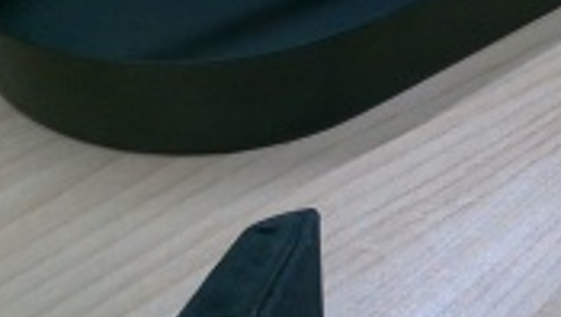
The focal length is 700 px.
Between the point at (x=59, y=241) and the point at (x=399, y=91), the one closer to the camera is the point at (x=59, y=241).
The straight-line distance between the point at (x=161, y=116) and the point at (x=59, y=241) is 1.6 inches.
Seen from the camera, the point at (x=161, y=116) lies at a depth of 7.5 inches.
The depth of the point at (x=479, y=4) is 8.3 inches.
